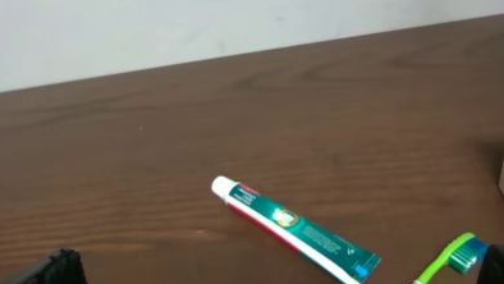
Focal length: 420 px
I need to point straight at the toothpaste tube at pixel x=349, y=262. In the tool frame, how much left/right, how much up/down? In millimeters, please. Right by 52 millimetres and down by 133 millimetres
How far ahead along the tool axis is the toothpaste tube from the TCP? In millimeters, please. Approx. 135 millimetres
